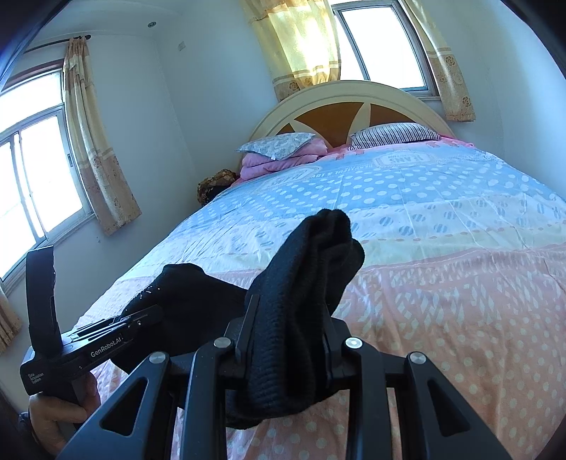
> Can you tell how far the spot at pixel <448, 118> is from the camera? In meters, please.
1.144 m
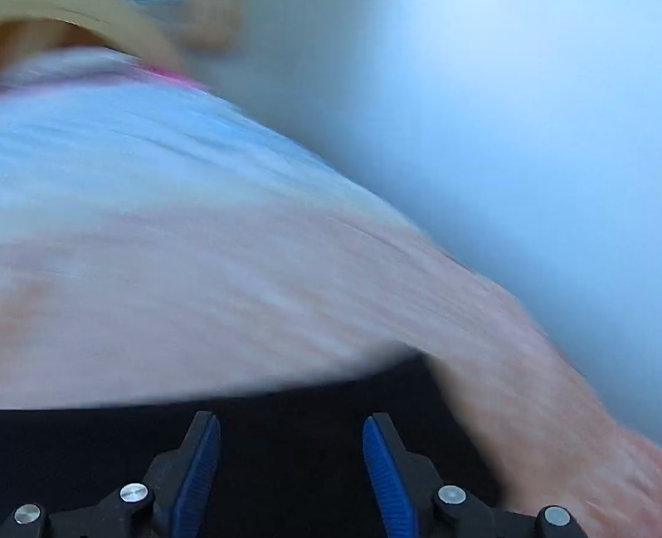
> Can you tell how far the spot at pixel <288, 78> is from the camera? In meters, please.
1.912 m
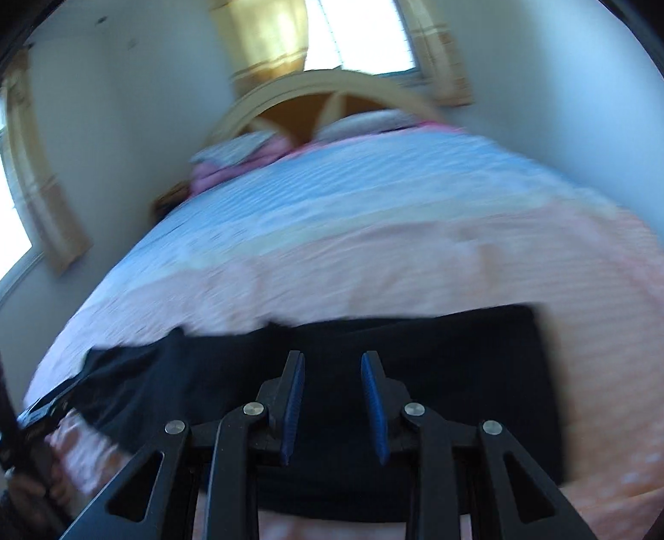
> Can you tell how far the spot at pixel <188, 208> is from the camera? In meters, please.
1.144 m
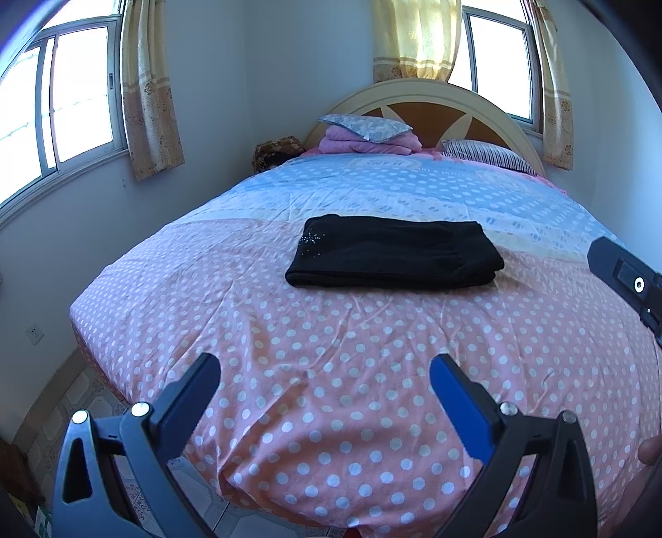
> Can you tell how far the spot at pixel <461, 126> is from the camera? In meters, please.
1.347 m
